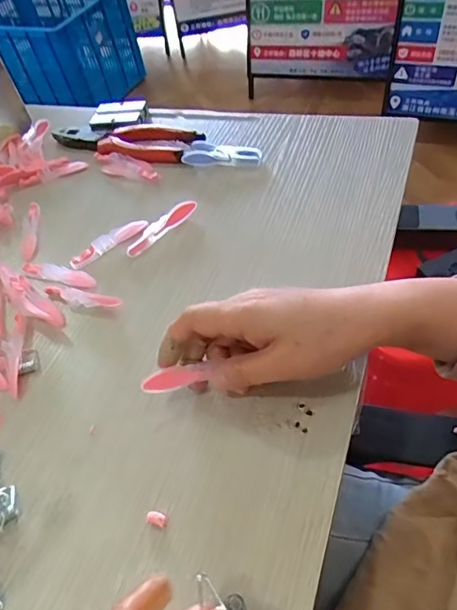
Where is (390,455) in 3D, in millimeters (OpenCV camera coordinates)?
(137, 127, 401)

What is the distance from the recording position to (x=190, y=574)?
26.3 cm

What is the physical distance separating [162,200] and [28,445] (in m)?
0.271

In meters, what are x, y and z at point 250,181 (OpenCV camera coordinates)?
(0.021, -0.123, 0.471)

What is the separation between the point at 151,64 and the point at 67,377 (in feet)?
8.441

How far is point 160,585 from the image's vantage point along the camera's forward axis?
7.84 inches

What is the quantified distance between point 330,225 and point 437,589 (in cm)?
27.0

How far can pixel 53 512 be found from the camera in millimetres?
299

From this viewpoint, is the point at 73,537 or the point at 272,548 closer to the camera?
the point at 272,548

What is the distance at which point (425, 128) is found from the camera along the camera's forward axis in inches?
74.40

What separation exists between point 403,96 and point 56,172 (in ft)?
5.813

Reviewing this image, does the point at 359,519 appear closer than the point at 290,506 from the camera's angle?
No

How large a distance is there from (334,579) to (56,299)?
31.0 centimetres

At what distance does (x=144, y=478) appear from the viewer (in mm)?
302

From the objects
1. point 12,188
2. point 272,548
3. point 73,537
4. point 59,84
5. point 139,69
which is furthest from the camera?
point 139,69

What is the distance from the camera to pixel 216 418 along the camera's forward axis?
31.6 centimetres

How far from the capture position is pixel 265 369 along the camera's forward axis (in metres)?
0.280

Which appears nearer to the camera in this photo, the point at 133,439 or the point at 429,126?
the point at 133,439

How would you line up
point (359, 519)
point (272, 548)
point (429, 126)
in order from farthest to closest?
point (429, 126), point (359, 519), point (272, 548)

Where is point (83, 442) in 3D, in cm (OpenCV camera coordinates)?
(-9.9, 9.4, 32.6)

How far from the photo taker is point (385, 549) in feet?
1.082

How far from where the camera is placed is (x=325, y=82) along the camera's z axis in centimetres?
248.2

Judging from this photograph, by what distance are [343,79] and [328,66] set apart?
0.100 m
